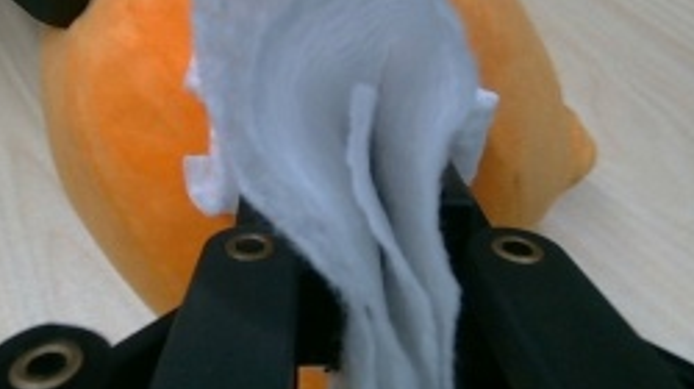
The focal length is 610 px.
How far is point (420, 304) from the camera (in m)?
0.07
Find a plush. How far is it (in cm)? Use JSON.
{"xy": [117, 93], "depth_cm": 9.7}
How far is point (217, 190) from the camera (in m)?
0.09
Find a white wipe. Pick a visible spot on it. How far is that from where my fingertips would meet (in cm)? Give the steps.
Where the fingertips would meet: pixel (335, 140), depth ≈ 11.2 cm
White wipe: pixel (323, 79), depth ≈ 8.2 cm
Forward = object depth − fingertip depth = 8.2 − 11.2 = -3.0 cm
Right of the fingertips ≈ -0.4 cm
Down from the fingertips ≈ -1.0 cm
Straight-line distance = √(forward² + right² + down²) = √((-3.0)² + (-0.4)² + (-1.0)²) = 3.2 cm
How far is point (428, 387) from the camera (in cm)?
6.6
